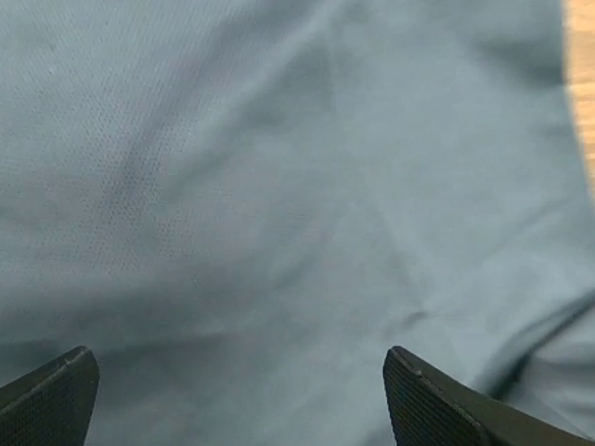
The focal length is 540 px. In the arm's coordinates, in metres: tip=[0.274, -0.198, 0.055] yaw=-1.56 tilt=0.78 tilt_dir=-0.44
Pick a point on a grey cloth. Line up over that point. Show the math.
Grey cloth: at (242, 177)
Spot straight below the gripper: (192, 326)
Offset right in the picture ≈ 0.019 m
Offset up in the picture ≈ 0.052 m
Picture right, in the arm's axes = (cos(yaw), sin(yaw)) = (cos(-1.56), sin(-1.56)) = (0.011, -1.000)
Picture up, in the arm's axes = (-sin(yaw), cos(yaw)) = (1.000, 0.011)
Move = offset right * picture right + offset up * picture up = 0.019 * (0.011, -1.000) + 0.052 * (1.000, 0.011) = (0.052, -0.018) m
Goal = tip + move = (0.274, -0.198) + (0.052, -0.018) = (0.326, -0.216) m
Distance to move = sqrt(0.052^2 + (-0.018)^2) = 0.055 m
Lined up before the move (within 0.02 m)? 0.055 >= 0.02, so no
